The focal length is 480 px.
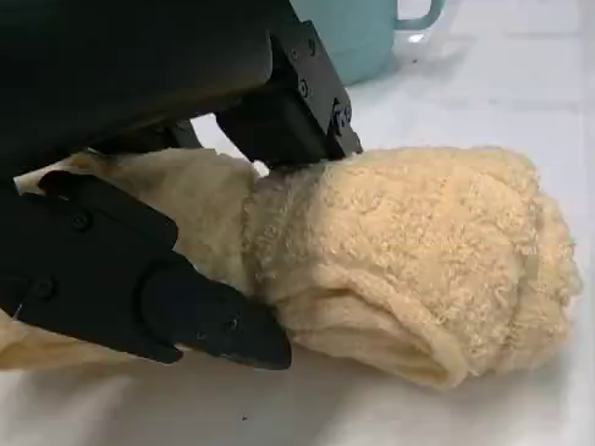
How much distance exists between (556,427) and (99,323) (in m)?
0.111

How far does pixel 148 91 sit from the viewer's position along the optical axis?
66 millimetres

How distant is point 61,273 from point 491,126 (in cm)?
21.0

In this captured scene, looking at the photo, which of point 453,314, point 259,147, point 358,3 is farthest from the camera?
point 358,3

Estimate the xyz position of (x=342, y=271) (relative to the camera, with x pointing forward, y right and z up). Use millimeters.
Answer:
(111, 10, -11)

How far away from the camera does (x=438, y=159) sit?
0.401ft

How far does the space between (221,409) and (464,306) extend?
0.077m

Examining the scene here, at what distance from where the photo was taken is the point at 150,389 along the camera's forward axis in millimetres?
152

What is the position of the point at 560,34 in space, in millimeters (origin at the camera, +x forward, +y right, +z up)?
(296, 162, 116)

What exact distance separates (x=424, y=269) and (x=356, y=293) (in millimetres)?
16

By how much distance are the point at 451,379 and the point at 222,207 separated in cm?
7.0

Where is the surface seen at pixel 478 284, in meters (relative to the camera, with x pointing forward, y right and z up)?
(0.109, 0.040, -0.014)

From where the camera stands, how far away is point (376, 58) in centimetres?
29.2

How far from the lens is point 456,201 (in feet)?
0.372

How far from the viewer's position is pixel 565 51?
0.908 ft

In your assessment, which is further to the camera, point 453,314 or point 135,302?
point 453,314

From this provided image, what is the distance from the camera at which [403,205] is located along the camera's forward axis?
114 millimetres

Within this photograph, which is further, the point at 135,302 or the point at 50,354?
the point at 50,354

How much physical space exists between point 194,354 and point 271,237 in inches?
2.41

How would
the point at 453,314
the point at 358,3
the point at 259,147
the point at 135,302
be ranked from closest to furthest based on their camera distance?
the point at 135,302 → the point at 453,314 → the point at 259,147 → the point at 358,3

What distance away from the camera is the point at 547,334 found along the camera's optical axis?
118mm

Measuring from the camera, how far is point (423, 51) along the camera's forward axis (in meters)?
0.316

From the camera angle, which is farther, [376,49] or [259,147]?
[376,49]
